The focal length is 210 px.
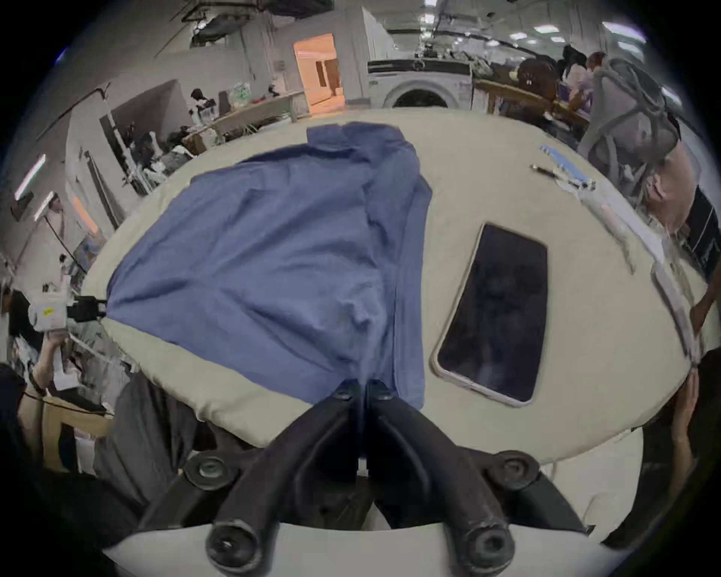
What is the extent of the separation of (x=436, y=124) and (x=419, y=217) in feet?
1.561

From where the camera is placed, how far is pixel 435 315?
0.463 feet

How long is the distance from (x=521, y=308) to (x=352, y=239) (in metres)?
0.147

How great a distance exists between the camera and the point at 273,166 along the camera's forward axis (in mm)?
312

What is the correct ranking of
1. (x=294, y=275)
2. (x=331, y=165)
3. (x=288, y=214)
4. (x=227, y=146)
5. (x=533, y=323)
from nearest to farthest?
1. (x=533, y=323)
2. (x=294, y=275)
3. (x=288, y=214)
4. (x=331, y=165)
5. (x=227, y=146)

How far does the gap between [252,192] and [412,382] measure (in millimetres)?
314

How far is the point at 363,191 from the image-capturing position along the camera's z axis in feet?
0.729

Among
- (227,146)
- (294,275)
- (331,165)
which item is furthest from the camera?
(227,146)

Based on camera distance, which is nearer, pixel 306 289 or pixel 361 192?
pixel 306 289

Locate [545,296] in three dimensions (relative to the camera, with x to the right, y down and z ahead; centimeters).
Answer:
(14.4, 0.6, 12.6)

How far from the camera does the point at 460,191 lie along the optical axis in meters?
0.218

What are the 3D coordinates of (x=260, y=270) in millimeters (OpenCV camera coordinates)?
(-94, -17, 185)

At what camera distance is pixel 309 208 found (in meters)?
0.218

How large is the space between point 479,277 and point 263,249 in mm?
200

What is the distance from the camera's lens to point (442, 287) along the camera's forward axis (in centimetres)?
15.1

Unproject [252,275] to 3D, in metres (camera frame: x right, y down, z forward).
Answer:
(-0.101, -0.013, 0.185)

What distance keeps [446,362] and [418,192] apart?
18.3cm

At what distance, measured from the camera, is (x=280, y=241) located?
0.201 m

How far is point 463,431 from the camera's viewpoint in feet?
0.323

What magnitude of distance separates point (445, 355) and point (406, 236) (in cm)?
10.7

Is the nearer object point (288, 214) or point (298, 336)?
point (298, 336)

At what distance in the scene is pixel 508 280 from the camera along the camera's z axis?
0.140m
